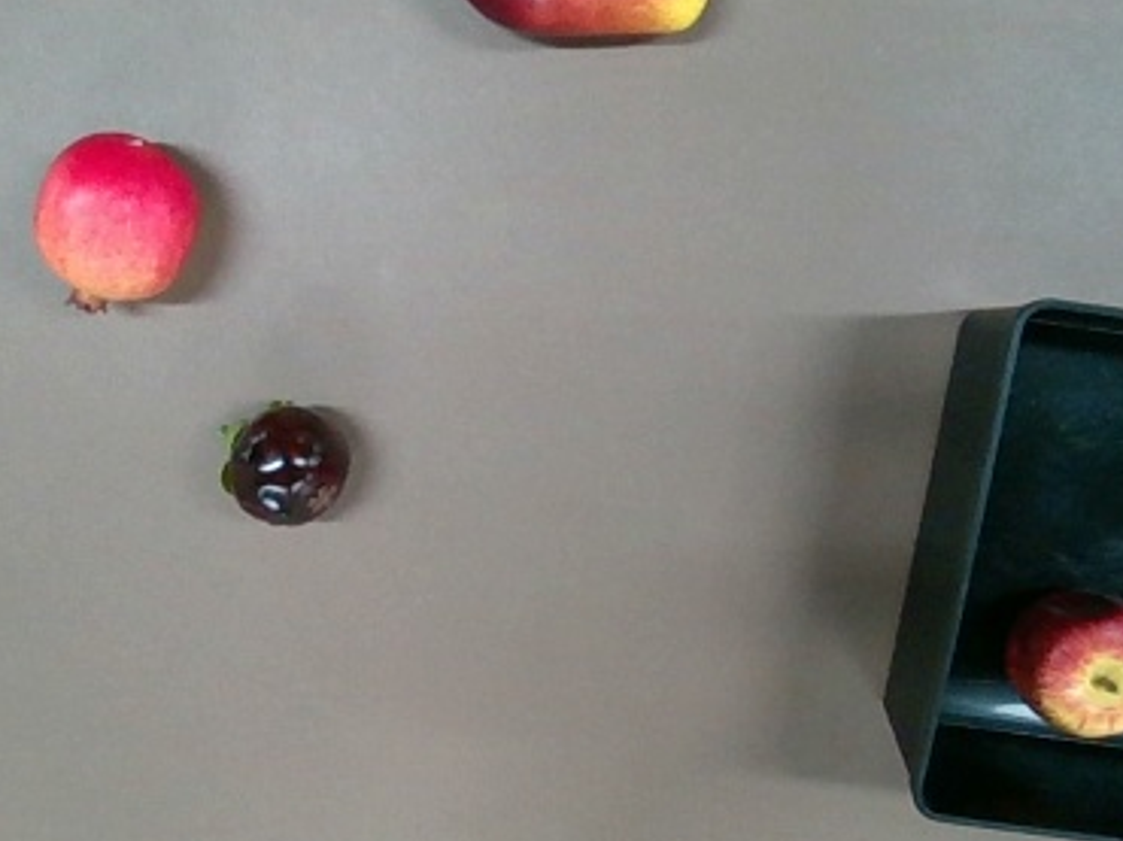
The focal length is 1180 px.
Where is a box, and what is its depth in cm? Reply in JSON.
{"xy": [1115, 441], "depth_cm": 60.4}
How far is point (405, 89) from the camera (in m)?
0.585
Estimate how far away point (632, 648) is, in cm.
64.1
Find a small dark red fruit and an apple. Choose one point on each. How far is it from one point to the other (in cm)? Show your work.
Small dark red fruit: pixel (283, 472), depth ≈ 57.5 cm
Apple: pixel (1088, 657), depth ≈ 56.3 cm
Difference in the image plane ≈ 39.9 cm
Depth difference = 57.5 - 56.3 = 1.2 cm
Straight-line distance = √(difference in the image plane² + depth difference²) = √(39.9² + 1.2²) = 39.9 cm
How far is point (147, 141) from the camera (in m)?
0.595
